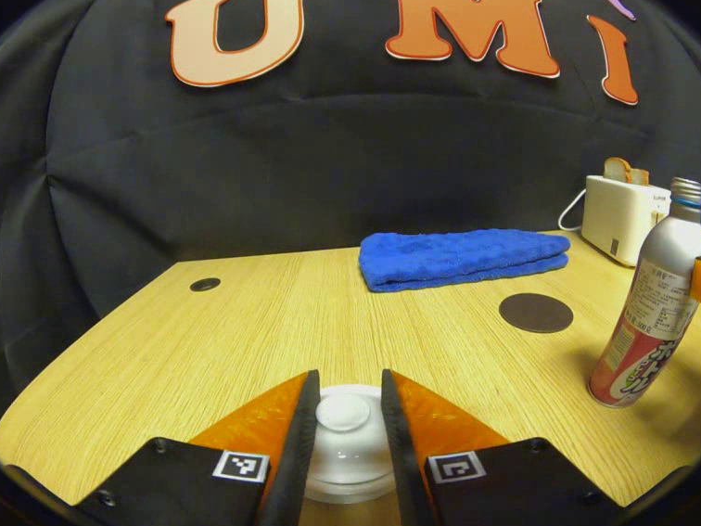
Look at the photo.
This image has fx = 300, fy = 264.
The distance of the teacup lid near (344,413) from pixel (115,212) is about 0.653 metres.
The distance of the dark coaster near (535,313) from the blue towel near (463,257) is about 0.148 metres.
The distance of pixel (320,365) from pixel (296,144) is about 0.425 metres.
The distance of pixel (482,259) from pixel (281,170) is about 0.389 metres.
